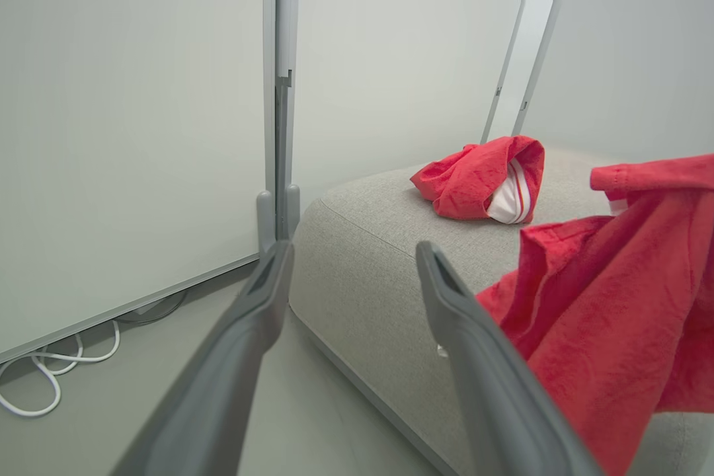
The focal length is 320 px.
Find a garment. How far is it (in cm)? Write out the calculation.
Location: (481, 184)
Endpoints: (417, 171), (541, 181)
Size in the image = √((541 - 417)² + (181 - 171)²) = 124 px
Real size ≈ 15.9 cm
Distance = focal length · real size / size in the image = 320 · 15.9 / 124 = 41.0 cm
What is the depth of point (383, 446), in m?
0.508
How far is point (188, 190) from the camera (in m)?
0.603
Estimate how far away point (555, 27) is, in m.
1.096
